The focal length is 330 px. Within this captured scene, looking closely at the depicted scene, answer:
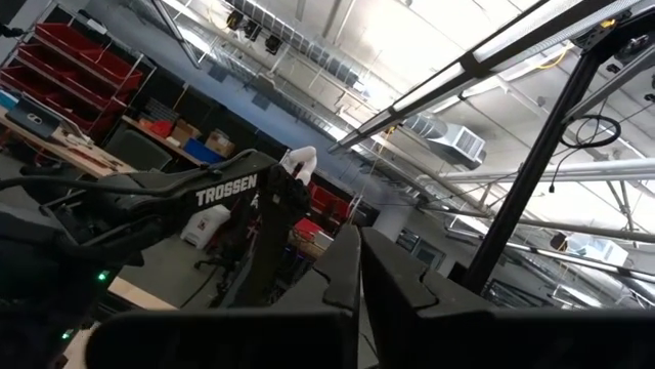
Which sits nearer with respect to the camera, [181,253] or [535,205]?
[181,253]

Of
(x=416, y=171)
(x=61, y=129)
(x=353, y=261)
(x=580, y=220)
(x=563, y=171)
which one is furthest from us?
(x=416, y=171)

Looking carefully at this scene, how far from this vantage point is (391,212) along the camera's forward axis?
5223mm

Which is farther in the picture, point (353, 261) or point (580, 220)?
point (580, 220)

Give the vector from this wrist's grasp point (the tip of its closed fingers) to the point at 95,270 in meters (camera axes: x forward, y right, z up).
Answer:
(0.206, -0.235, -0.060)

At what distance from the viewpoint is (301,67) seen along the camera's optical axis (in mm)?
4482

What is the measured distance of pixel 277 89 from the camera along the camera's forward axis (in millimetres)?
4702

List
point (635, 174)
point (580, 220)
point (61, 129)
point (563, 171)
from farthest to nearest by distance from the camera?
point (580, 220) → point (563, 171) → point (635, 174) → point (61, 129)

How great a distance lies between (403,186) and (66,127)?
4.301 meters

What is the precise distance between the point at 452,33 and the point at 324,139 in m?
2.646

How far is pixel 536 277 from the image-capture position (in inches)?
188.81

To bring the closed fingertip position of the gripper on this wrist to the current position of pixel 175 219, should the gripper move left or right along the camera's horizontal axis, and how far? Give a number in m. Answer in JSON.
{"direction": "left", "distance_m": 0.181}

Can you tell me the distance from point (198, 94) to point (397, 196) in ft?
10.971

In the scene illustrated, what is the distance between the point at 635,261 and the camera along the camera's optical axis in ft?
12.487

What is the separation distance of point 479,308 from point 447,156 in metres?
4.078

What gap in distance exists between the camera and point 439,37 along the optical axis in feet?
9.421

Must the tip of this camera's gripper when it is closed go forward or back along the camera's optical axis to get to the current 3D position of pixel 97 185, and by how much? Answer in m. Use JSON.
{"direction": "forward", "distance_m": 0.218}

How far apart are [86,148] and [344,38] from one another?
264.2 cm

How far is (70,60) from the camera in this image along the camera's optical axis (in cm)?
386.7

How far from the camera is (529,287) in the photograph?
4.764 m

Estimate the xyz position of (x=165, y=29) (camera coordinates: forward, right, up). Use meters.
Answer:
(4.564, -2.289, 2.197)

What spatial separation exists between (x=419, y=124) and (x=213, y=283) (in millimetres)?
2814

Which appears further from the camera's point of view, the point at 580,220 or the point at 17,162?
the point at 580,220

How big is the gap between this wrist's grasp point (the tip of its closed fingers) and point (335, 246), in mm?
22

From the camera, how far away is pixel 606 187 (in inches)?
124.69

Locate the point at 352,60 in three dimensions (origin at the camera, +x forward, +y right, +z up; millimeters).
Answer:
(3742, 256, 1429)

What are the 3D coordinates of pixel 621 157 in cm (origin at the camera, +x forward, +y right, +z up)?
(276.2, 246.0, 25.3)
